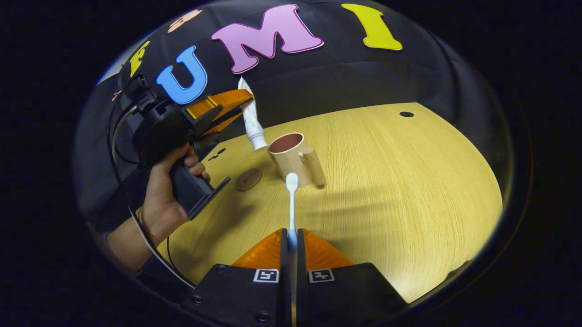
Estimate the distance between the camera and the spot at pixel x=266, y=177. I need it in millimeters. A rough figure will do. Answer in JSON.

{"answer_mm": 371}

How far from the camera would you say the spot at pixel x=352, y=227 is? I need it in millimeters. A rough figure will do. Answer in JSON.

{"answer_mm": 183}

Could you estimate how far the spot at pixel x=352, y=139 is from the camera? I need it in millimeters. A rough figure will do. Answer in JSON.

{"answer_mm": 363}

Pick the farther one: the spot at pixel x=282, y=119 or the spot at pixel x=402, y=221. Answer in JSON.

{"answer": "spot at pixel x=282, y=119"}

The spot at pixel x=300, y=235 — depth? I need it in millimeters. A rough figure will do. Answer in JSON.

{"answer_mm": 120}

